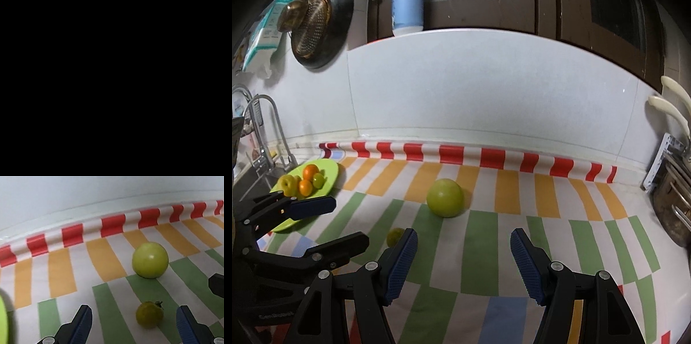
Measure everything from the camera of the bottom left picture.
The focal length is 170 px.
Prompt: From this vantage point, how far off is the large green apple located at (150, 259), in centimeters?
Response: 21.6 centimeters.

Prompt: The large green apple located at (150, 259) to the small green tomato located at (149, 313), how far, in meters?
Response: 0.074 meters.

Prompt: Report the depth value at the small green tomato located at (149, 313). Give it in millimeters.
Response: 168 millimeters.

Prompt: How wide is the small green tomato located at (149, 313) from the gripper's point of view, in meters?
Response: 0.029 meters.

